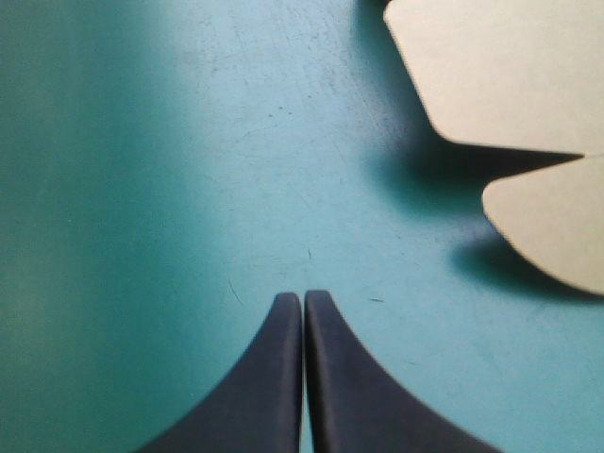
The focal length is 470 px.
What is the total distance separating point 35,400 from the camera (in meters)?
0.248

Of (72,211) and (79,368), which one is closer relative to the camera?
(79,368)

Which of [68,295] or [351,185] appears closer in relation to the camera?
[68,295]

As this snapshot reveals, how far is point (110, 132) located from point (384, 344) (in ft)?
0.866

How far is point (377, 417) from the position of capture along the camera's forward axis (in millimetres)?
65

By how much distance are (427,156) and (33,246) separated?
0.290 metres

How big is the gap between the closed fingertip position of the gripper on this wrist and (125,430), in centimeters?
17.2

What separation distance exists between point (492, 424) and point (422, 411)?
21.7 centimetres

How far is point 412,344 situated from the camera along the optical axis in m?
0.274

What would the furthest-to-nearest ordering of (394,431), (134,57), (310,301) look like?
(134,57) → (310,301) → (394,431)

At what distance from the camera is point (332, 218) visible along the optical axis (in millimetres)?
329

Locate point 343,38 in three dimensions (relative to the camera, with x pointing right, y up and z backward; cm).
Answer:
(4.6, 16.7, -47.3)

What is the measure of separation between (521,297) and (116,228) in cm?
26.7

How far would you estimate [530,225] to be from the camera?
0.326 m

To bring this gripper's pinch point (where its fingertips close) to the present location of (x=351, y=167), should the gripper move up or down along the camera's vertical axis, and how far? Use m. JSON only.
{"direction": "up", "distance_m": 0.059}

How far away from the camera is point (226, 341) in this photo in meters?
0.271

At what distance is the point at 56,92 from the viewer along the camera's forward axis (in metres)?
0.402

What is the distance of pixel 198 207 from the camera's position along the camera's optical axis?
0.331 meters

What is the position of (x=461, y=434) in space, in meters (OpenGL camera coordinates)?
(0.021, -0.030, -0.061)

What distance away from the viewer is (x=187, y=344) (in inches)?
10.60

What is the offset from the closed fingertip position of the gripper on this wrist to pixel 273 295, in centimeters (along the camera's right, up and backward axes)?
(-1.7, -2.6, -17.0)

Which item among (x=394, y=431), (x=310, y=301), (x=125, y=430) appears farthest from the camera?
(x=125, y=430)

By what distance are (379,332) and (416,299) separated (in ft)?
0.110

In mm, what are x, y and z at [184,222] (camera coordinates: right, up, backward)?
(-79, -13, -323)

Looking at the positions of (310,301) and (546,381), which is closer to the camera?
(310,301)

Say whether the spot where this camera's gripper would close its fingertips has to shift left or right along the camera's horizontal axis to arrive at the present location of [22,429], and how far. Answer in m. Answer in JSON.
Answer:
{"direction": "left", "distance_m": 0.142}
